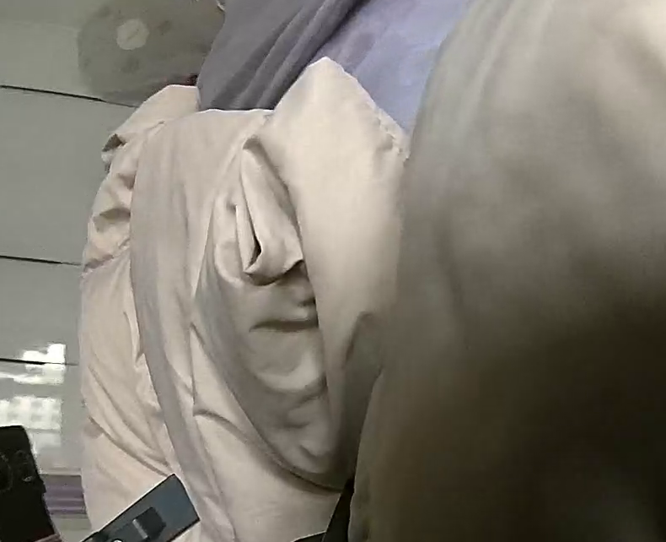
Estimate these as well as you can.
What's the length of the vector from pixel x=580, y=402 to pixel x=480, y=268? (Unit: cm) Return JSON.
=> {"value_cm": 2.2}
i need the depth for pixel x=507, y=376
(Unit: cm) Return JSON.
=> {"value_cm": 5.9}
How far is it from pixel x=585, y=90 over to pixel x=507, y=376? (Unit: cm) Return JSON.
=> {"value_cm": 4.0}
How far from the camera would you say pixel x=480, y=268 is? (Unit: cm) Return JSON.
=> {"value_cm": 6.7}
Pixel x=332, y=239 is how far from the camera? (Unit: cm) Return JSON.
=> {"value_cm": 11.1}
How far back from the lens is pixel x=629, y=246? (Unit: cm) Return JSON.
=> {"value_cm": 5.4}
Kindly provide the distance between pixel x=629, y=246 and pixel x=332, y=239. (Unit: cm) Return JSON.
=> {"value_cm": 6.7}
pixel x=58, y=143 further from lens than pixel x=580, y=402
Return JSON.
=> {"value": true}
